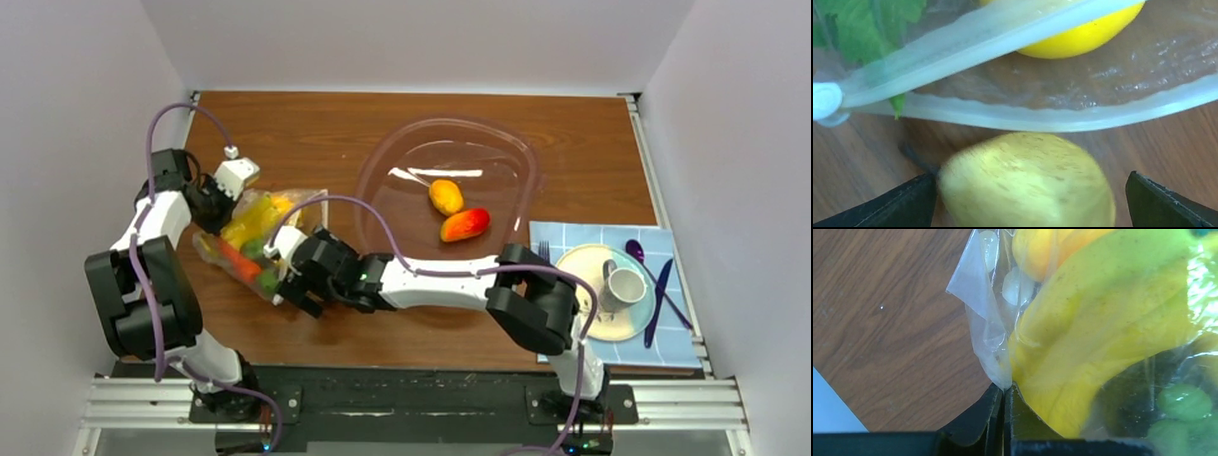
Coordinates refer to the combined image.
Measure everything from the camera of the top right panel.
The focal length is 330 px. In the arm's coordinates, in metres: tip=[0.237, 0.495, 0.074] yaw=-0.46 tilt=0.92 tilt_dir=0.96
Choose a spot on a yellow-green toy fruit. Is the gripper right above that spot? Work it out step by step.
Yellow-green toy fruit: at (1027, 207)
Spot straight below the gripper: (1030, 179)
Error right in the image: about -0.004 m
Error up in the image: about -0.010 m
Image right, in the arm's axes = (cos(yaw), sin(yaw)) = (cos(-0.46), sin(-0.46)) = (0.896, -0.444)
Image up, in the arm's axes = (-sin(yaw), cos(yaw)) = (0.444, 0.896)
Move = error right * image right + error up * image up = -0.004 * (0.896, -0.444) + (-0.010) * (0.444, 0.896) = (-0.008, -0.007) m
Target = tip + move = (0.237, 0.495) + (-0.008, -0.007) = (0.229, 0.488) m
Length of the move = sqrt((-0.008)^2 + (-0.007)^2) = 0.011 m
Lined up (within 0.02 m)? 0.011 < 0.02, so yes
